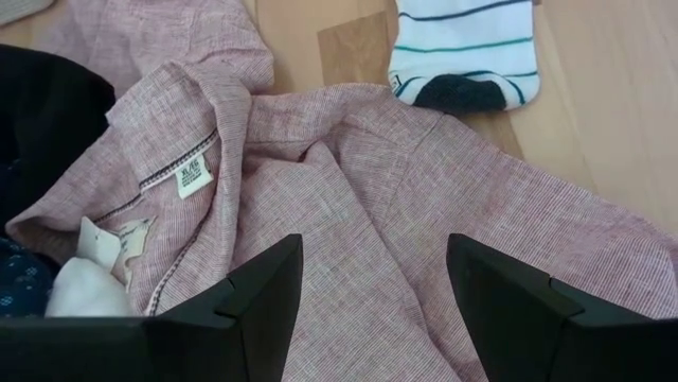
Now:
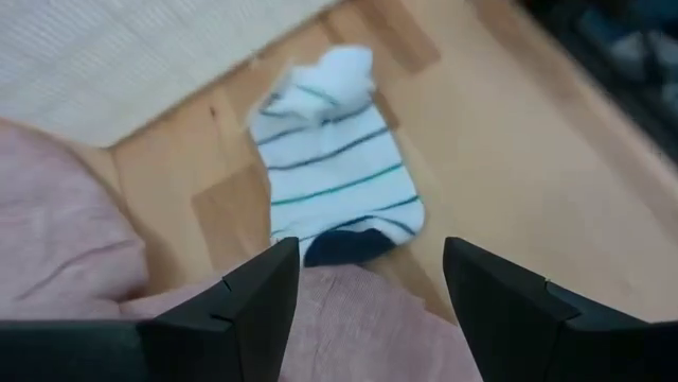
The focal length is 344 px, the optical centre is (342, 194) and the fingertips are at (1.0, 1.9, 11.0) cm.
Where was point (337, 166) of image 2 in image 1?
[467, 26]
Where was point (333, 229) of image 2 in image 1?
[450, 74]
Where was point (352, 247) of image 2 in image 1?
[463, 94]
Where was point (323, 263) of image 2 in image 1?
[432, 104]
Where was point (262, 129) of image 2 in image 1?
out of view
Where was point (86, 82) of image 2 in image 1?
out of view
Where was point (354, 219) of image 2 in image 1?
[472, 72]
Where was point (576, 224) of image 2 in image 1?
out of view
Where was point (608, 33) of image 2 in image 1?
out of view
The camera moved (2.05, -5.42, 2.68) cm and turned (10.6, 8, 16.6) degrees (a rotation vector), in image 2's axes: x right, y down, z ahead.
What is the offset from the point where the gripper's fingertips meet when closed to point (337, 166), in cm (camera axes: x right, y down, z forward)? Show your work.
Same point in image 1: (467, 26)
Lens distortion: small
Corrected for the turn = (467, 26) rotated by (-10.6, -8, -16.6) degrees = (370, 83)
Parallax in y = 83 − 166 = -83 px
Pixels from centre = 83 − 194 = -111 px
Depth = (focal length × move down − pixels from centre × move ahead) / parallax = (344 × (-5.42) − (-111) × 2.68) / (-83) = (-1864.48 − (-297.48)) / (-83) = -1567 / (-83) = 18.9 cm
Right of the camera = (x − centre x) × depth / focal length = (337 − 342) × 18.9 / 344 = -0.3 cm
Down from the camera = (y − centre y) × depth / focal length = (166 − 194) × 18.9 / 344 = -1.5 cm
From the fingertips = (right, down, depth) − fingertips = (-0.3, -1.5, 18.9) − (1.0, 1.9, 11.0) = (-1.3, -3.4, 7.9) cm
Between the fingers? no
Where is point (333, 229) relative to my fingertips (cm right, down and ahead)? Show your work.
Same point in image 1: (450, 74)
Lens distortion: small
Corrected for the turn = (450, 74) rotated by (-10.6, -8, -16.6) degrees = (369, 126)
Parallax in y = 126 − 229 = -103 px
Pixels from centre = 126 − 194 = -68 px
Depth = (focal length × move down − pixels from centre × move ahead) / parallax = (344 × (-5.42) − (-68) × 2.68) / (-103) = (-1864.48 − (-182.24)) / (-103) = -1682.24 / (-103) = 16.3 cm
Right of the camera = (x − centre x) × depth / focal length = (333 − 342) × 16.3 / 344 = -0.4 cm
Down from the camera = (y − centre y) × depth / focal length = (229 − 194) × 16.3 / 344 = 1.7 cm
From the fingertips = (right, down, depth) − fingertips = (-0.4, 1.7, 16.3) − (1.0, 1.9, 11.0) = (-1.4, -0.2, 5.3) cm
Between the fingers? no
